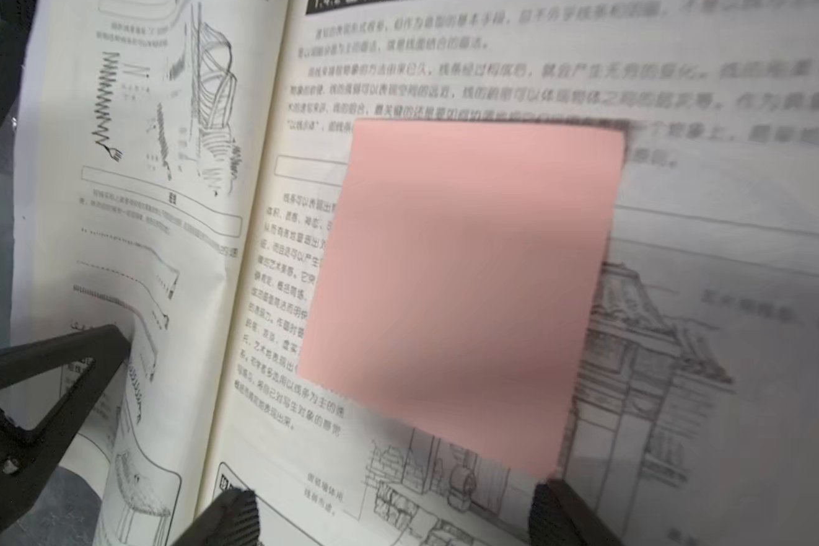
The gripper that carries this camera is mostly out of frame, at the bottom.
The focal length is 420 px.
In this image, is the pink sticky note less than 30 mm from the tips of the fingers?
no
